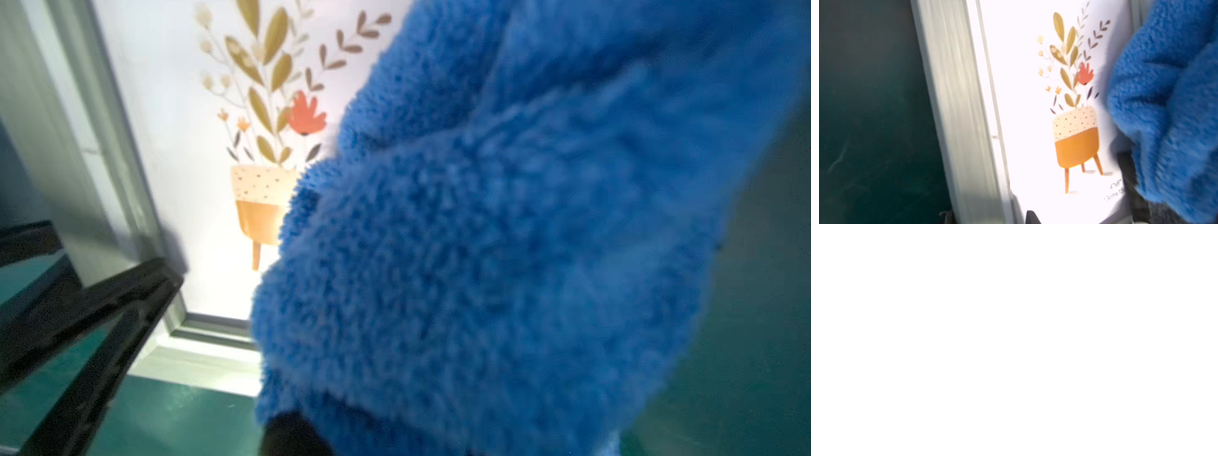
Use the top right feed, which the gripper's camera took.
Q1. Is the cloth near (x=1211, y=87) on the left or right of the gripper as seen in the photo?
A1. Right.

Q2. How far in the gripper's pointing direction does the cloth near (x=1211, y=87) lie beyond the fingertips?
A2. Looks like 0.014 meters.

